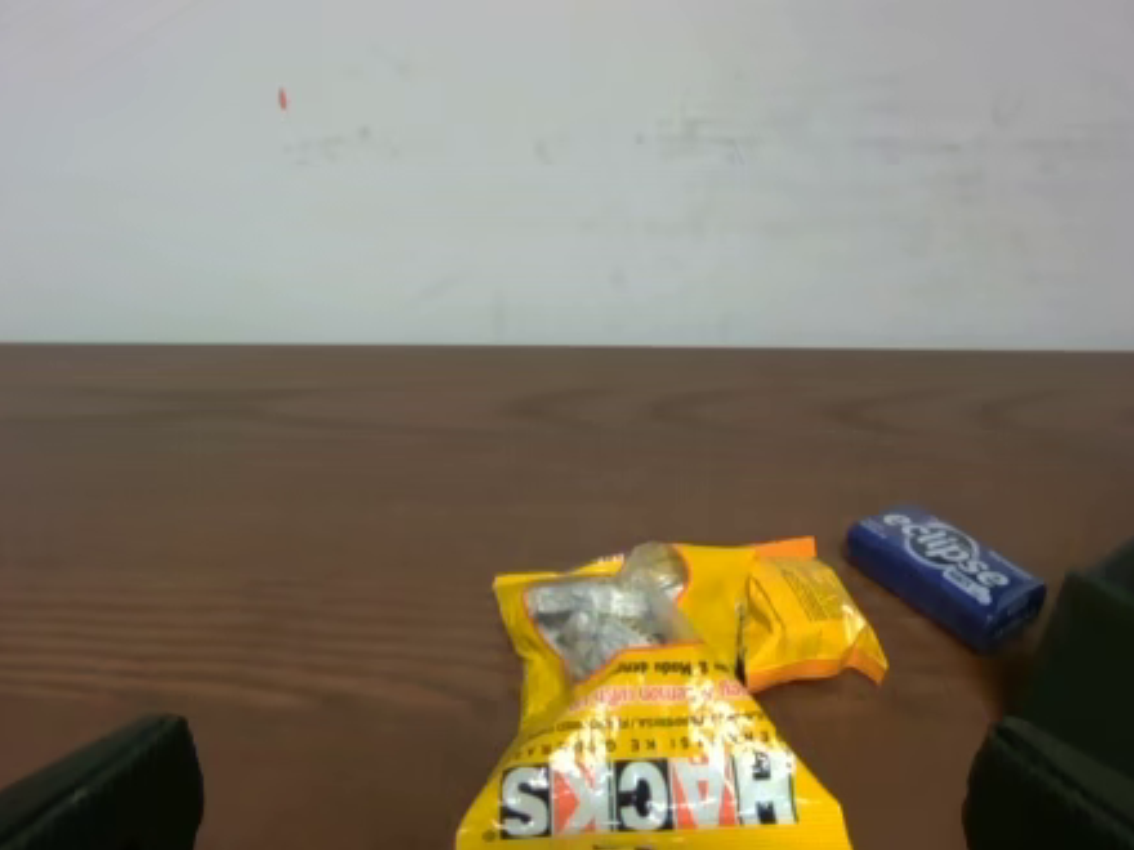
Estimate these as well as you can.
If the items were numbered upward starting from the bottom of the picture, which of the yellow packet at (653, 794) or the blue Dairy Milk bar gets the larger number?
The blue Dairy Milk bar.
With +z pointing forward from the camera, does the blue Dairy Milk bar have the lesser z coordinate compared with the yellow packet at (653, 794)?
No.
Which side of the yellow packet at (653, 794), right or left, should a spoon go if it must sit between the yellow packet at (653, 794) and the blue Dairy Milk bar in the picture?
Right.
From the camera's view, which side of the yellow packet at (653, 794) faces away from the blue Dairy Milk bar, right or left, so a sideways reach there won't hit the blue Dairy Milk bar?
Left.
